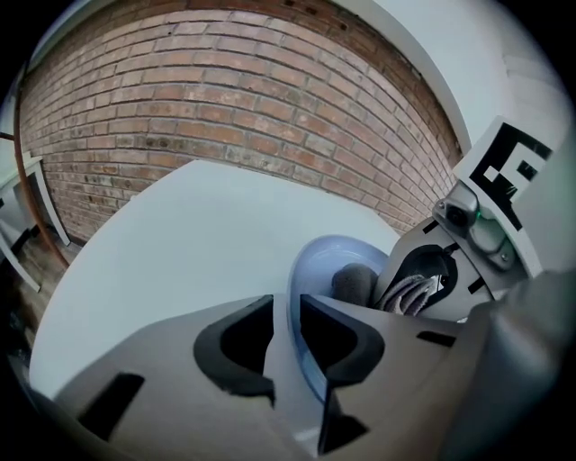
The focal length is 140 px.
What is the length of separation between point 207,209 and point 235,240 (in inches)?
3.41

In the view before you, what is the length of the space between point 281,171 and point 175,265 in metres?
0.445

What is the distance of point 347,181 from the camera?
21.28 inches

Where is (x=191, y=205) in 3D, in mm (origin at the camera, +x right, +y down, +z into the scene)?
(-166, -40, 202)

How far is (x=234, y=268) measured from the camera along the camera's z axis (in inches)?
5.91

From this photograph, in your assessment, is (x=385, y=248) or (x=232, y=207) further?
(x=385, y=248)

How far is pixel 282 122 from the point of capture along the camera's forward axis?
0.371 metres

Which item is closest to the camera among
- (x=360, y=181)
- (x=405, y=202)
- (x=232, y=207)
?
(x=232, y=207)

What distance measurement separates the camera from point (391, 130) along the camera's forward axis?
1.356 feet

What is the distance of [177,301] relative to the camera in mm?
96

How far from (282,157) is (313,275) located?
16.89 inches

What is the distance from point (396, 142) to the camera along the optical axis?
449mm

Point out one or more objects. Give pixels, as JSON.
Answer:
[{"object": "plate", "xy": [325, 263]}]

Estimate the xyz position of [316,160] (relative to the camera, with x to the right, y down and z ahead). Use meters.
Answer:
(0.103, -0.255, 0.468)

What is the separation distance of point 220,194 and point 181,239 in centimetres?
14.9

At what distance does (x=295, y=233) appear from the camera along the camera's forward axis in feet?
0.815

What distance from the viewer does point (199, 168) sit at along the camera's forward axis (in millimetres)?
332

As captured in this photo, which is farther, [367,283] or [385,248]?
[385,248]
